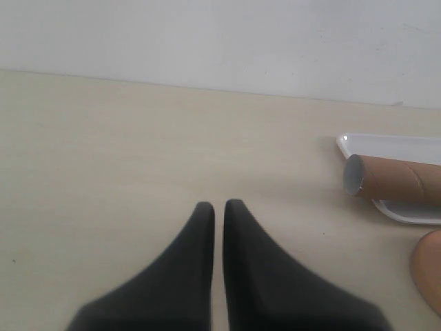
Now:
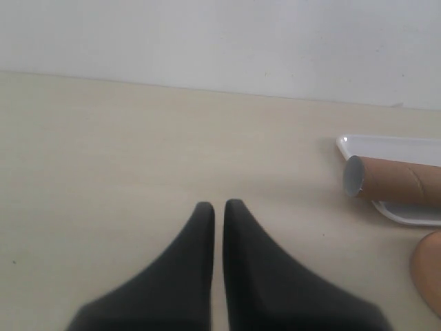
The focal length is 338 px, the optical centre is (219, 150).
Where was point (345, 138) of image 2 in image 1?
[345, 137]
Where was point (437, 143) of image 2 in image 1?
[437, 141]
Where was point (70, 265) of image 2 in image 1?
[70, 265]
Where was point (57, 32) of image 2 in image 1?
[57, 32]
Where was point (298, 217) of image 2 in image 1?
[298, 216]
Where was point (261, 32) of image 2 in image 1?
[261, 31]
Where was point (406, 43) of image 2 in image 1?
[407, 41]
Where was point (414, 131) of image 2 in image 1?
[415, 129]
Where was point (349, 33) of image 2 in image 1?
[349, 31]
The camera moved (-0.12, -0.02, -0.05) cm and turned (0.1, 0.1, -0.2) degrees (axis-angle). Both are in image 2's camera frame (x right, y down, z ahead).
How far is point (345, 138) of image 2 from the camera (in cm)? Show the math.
In image 1: (345, 137)
Lens distortion: small
Without the rotation = (345, 137) rotated by (-0.1, -0.1, 0.2) degrees = (344, 138)
Disparity in x = 344 - 345 = -1 px, too small to triangulate
Depth by eye: about 53.5 cm
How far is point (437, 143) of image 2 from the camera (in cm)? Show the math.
In image 1: (437, 141)
Lens distortion: small
Without the rotation = (437, 141) rotated by (-0.1, -0.1, 0.2) degrees = (436, 142)
Disparity in x = 436 - 437 = -1 px, too small to triangulate
Depth by eye: about 55.8 cm
